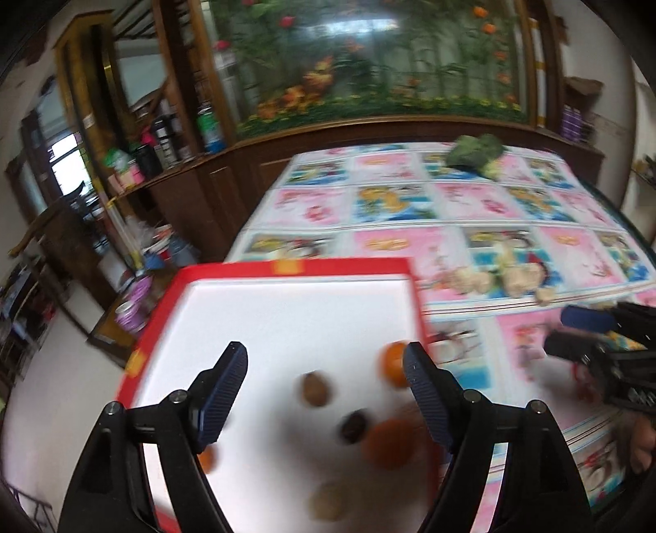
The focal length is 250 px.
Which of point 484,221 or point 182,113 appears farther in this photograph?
point 182,113

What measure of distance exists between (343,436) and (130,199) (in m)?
2.06

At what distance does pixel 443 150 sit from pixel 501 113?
1.02 metres

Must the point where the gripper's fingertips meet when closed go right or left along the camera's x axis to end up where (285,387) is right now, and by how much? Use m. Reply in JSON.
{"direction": "left", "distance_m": 0.031}

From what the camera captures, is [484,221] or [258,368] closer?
[258,368]

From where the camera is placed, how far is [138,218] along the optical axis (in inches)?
57.93

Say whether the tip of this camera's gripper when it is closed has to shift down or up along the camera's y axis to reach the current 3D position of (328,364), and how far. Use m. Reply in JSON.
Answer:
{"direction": "down", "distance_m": 0.035}

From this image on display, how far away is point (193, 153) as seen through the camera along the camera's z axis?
1.26 m

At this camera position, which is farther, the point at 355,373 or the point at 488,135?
the point at 488,135

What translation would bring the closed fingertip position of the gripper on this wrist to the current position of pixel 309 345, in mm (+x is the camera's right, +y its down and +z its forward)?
(-14, 23, 79)

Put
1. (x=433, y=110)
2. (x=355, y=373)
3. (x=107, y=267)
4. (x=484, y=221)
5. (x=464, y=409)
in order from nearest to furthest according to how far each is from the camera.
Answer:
(x=464, y=409) < (x=355, y=373) < (x=484, y=221) < (x=433, y=110) < (x=107, y=267)

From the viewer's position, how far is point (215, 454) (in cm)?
14.2

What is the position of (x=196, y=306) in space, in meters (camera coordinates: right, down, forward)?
(-0.146, 0.033, 0.259)

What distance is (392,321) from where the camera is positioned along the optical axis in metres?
0.22

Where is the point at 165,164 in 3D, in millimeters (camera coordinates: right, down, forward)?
(-1064, -755, 1317)

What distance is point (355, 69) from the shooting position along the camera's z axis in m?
0.95

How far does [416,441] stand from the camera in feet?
0.41

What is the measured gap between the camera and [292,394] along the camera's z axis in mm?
178

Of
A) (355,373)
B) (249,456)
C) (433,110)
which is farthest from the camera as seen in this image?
(433,110)

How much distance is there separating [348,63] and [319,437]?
1.42 m

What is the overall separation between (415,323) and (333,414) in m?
0.10

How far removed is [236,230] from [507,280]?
155.8 centimetres

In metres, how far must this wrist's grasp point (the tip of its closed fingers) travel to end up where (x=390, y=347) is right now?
0.06

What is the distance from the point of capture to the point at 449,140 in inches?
42.36

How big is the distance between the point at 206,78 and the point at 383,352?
1529 mm

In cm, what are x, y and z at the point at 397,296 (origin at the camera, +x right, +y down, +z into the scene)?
(6.9, 1.8, 23.7)

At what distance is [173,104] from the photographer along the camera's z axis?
107.2 centimetres
